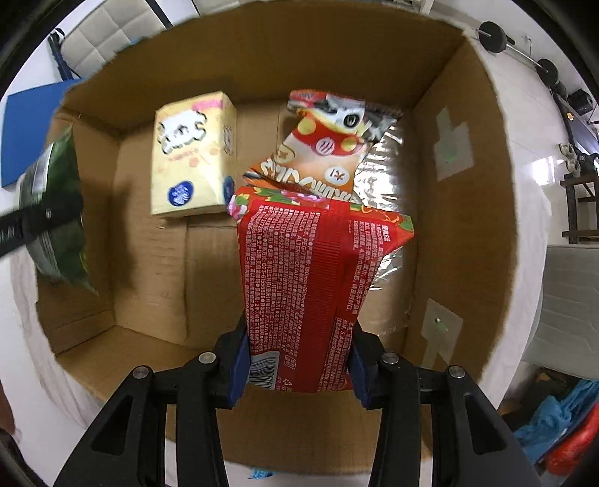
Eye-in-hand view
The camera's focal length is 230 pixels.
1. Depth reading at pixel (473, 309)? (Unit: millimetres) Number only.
95
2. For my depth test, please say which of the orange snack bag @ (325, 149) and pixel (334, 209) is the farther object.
orange snack bag @ (325, 149)
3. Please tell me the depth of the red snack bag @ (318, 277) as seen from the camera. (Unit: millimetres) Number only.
79
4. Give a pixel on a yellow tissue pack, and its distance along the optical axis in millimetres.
(191, 157), 140 millimetres
